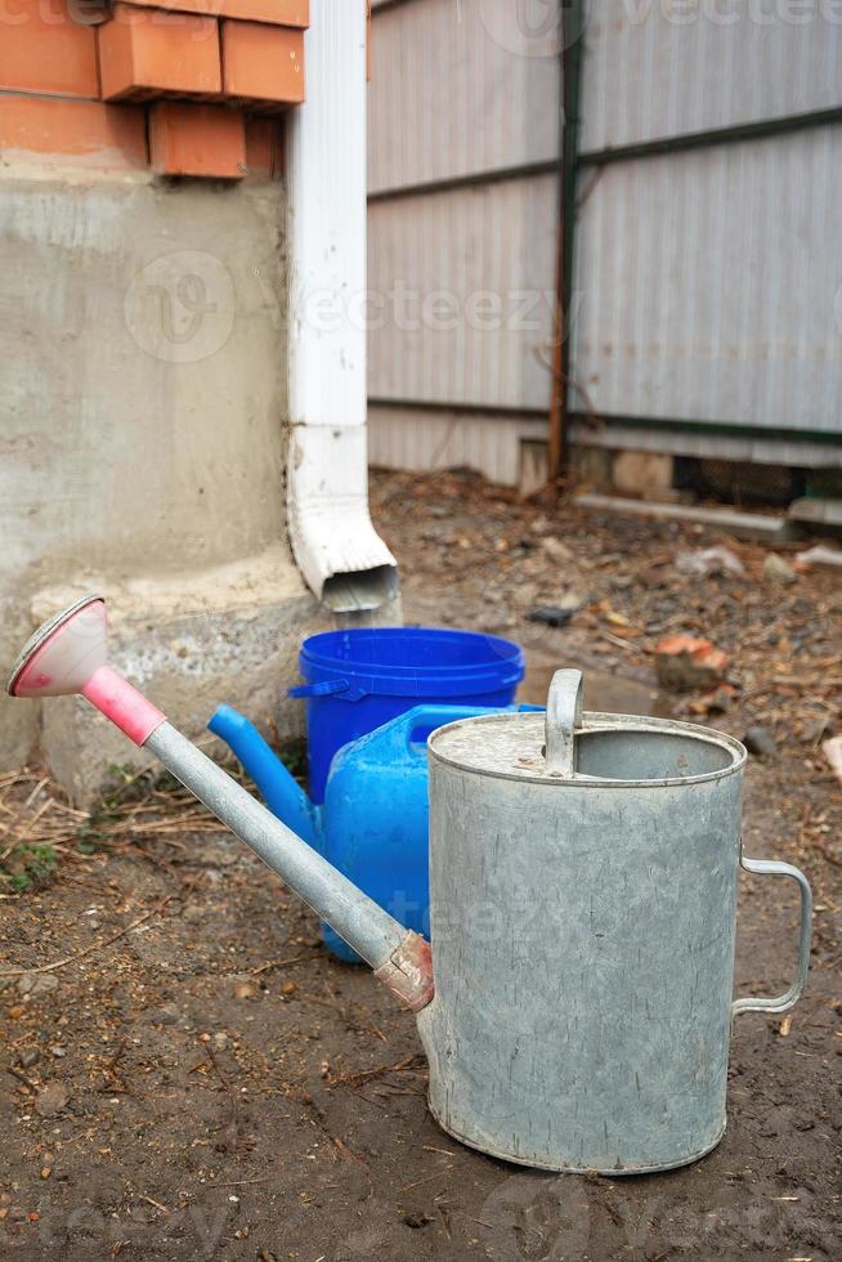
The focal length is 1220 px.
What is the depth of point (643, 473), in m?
6.750
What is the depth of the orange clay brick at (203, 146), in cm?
276.6
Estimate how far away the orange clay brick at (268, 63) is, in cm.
271.3
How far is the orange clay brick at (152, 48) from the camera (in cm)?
259.0
